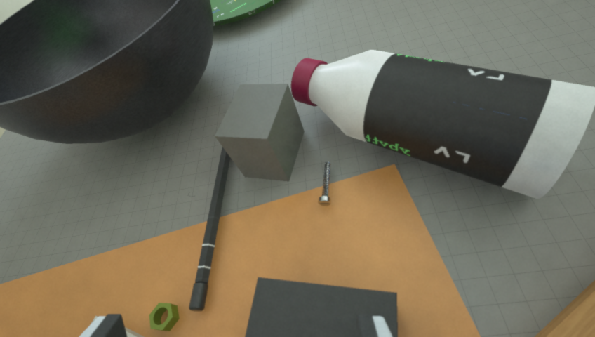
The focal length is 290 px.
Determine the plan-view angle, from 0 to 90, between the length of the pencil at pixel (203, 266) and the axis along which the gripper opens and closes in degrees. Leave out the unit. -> 89
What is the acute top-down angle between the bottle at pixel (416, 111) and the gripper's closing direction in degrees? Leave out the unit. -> 34
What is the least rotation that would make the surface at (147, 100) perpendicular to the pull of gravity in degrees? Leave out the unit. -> 70
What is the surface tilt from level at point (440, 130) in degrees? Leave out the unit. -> 58
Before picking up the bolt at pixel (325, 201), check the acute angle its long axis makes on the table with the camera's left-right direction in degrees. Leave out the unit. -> 83
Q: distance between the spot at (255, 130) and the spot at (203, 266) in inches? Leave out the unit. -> 3
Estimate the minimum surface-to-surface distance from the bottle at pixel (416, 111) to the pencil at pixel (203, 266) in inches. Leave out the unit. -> 2
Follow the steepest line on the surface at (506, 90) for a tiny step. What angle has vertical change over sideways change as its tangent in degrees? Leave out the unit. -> 4
